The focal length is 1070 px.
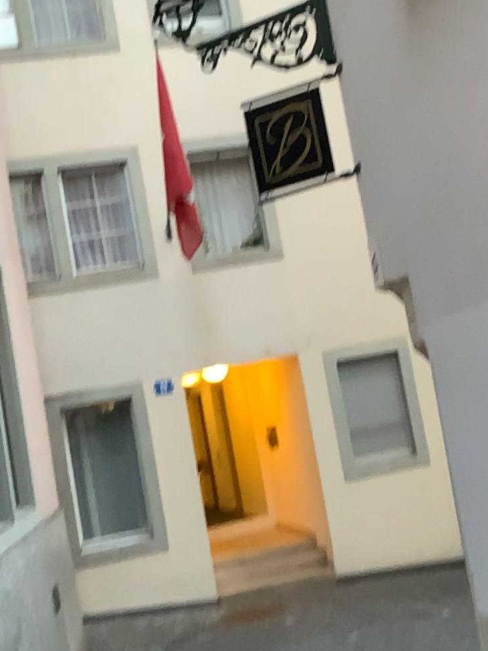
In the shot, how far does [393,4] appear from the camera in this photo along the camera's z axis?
14.2 ft

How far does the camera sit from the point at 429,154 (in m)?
4.29

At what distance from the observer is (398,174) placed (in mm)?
4797

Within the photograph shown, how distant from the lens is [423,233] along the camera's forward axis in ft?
14.9
